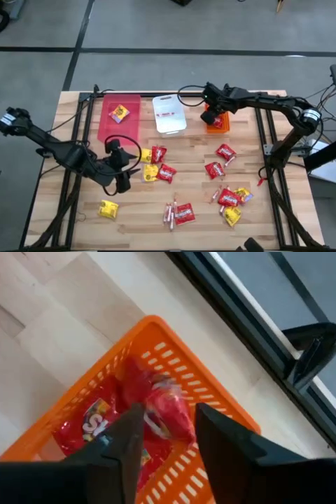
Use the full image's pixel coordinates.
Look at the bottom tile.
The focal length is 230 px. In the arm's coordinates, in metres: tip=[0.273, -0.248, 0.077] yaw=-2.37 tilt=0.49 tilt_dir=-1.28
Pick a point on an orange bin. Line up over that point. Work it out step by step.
Orange bin: at (192, 474)
Spot straight below the gripper: (152, 409)
Error right in the image ≈ 0.032 m
Error up in the image ≈ -0.049 m
Image right, in the arm's axes = (cos(yaw), sin(yaw)) = (cos(-2.37), sin(-2.37)) = (-0.717, -0.697)
Image up, in the arm's axes = (-sin(yaw), cos(yaw)) = (0.697, -0.717)
Move = error right * image right + error up * image up = 0.032 * (-0.717, -0.697) + (-0.049) * (0.697, -0.717) = (-0.057, 0.013) m
New position = tip + move = (0.273, -0.248) + (-0.057, 0.013) = (0.216, -0.235) m
Length of the move = sqrt((-0.057)^2 + 0.013^2) = 0.058 m
Lined up to begin with (within 0.02 m)? 0.058 >= 0.02, so no
